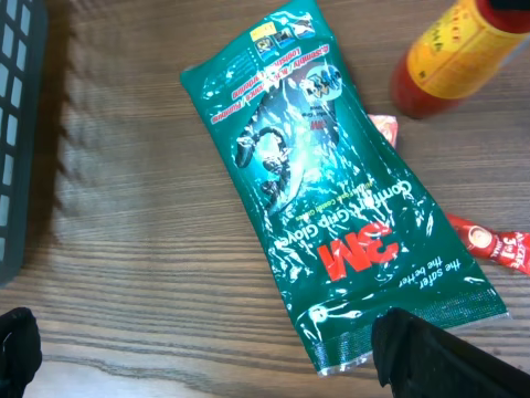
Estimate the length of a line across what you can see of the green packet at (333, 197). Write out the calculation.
True size ≈ 12.6 cm
Opposite edges: (262, 243), (398, 157)
Apparent size = √((398 - 262)² + (243 - 157)²) = 161 px
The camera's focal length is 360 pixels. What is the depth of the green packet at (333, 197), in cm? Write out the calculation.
Depth = focal length × true size / apparent size = 360 × 12.6 / 161 = 28.2 cm
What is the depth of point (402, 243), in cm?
26.2
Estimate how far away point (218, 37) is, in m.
0.363
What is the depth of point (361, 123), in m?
0.279
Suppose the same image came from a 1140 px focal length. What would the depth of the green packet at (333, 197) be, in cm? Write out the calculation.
Depth = focal length × true size / apparent size = 1140 × 12.6 / 161 = 89.2 cm
